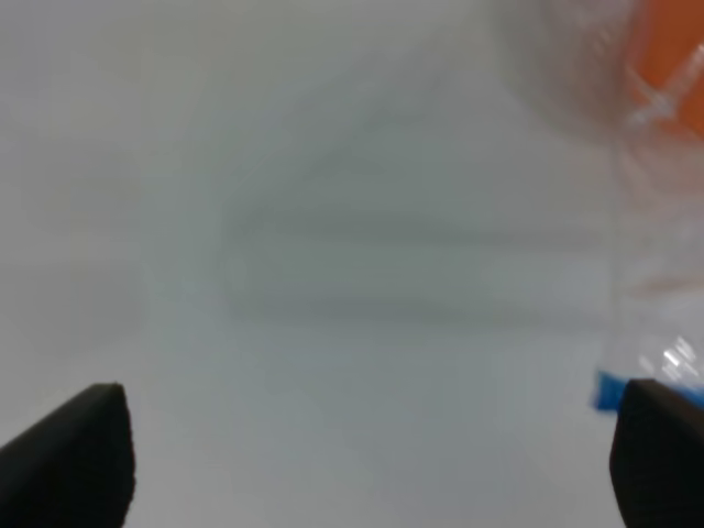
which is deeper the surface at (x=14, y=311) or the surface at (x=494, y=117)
the surface at (x=494, y=117)

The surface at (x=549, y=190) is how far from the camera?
10.1 inches

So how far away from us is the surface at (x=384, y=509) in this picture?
9.2 inches

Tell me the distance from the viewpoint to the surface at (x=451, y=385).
9.5 inches

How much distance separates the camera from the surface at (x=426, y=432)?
9.4 inches

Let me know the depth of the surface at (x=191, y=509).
8.7 inches

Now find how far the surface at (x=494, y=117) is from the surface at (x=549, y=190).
1.4 inches

